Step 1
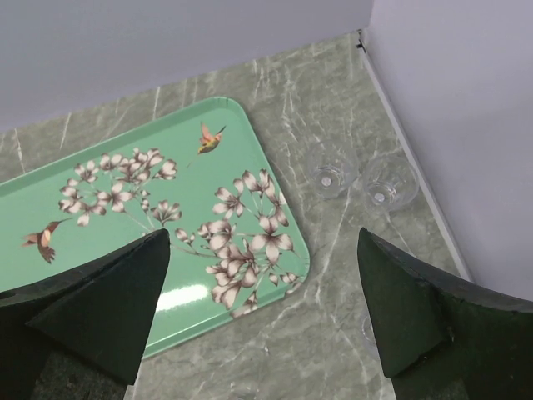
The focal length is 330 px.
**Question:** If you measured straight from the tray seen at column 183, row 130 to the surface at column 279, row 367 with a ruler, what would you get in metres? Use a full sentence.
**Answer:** The direct distance between the tray seen at column 183, row 130 and the surface at column 279, row 367 works out to 0.353 m.

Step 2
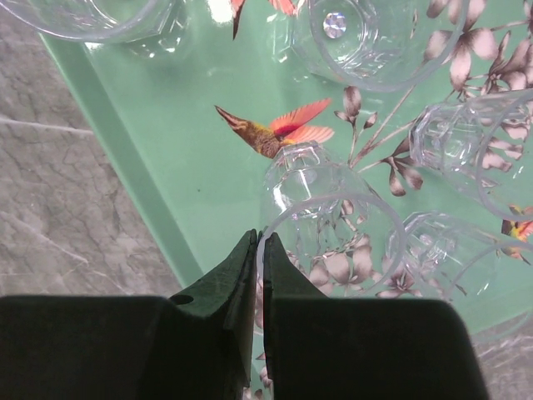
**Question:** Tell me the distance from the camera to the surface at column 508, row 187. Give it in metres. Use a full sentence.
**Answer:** The surface at column 508, row 187 sits 0.241 m from the camera.

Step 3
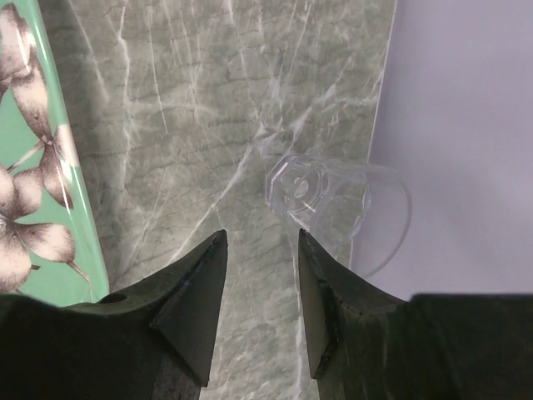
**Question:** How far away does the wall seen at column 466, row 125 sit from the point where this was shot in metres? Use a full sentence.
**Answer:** The camera depth at the wall seen at column 466, row 125 is 0.204 m.

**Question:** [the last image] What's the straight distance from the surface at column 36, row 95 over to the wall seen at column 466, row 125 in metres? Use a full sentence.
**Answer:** A string stretched from the surface at column 36, row 95 to the wall seen at column 466, row 125 would measure 0.235 m.

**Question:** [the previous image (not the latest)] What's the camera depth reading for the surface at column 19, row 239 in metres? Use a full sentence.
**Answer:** The range from the camera to the surface at column 19, row 239 is 0.199 m.

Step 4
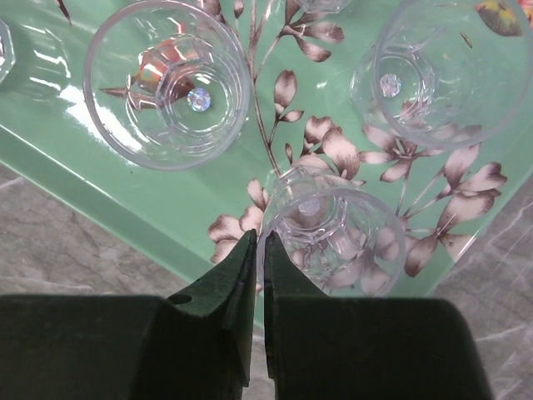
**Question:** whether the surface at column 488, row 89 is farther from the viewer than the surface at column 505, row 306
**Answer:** No

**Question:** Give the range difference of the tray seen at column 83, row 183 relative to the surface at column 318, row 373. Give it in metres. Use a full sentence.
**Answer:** The depth of the tray seen at column 83, row 183 exceeds that of the surface at column 318, row 373 by 0.173 m.

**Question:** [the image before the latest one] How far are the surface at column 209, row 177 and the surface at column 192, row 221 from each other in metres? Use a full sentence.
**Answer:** The distance of the surface at column 209, row 177 from the surface at column 192, row 221 is about 0.029 m.

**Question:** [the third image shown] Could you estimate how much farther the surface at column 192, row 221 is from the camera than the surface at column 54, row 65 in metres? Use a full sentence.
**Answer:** Relative to the camera, the surface at column 192, row 221 is deeper than the surface at column 54, row 65 by 0.062 m.

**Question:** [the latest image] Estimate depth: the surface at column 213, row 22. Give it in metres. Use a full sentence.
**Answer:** From the look of it, the surface at column 213, row 22 is 0.186 m from the camera.

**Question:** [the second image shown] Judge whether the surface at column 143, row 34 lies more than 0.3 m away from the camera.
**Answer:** No

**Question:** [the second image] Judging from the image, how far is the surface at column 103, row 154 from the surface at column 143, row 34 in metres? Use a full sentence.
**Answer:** The direct distance between the surface at column 103, row 154 and the surface at column 143, row 34 works out to 0.071 m.

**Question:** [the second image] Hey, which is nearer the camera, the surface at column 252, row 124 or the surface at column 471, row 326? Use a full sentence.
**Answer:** Depth-wise, of the surface at column 252, row 124 and the surface at column 471, row 326, the nearer is the surface at column 252, row 124.

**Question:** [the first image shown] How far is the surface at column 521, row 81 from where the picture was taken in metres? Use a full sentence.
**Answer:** The camera is separated from the surface at column 521, row 81 by 0.287 m.

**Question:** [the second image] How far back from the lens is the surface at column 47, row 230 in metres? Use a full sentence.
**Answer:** The estimated depth of the surface at column 47, row 230 from the camera is 0.200 m.

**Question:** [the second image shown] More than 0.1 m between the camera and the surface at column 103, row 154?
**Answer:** Yes

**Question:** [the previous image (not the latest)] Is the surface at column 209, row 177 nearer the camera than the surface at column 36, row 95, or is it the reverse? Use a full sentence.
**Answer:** Of the surface at column 209, row 177 and the surface at column 36, row 95, the one in front from the camera's view is the surface at column 36, row 95.

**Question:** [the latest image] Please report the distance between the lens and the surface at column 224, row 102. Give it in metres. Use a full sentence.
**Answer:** The camera sees the surface at column 224, row 102 at a depth of 0.195 m.

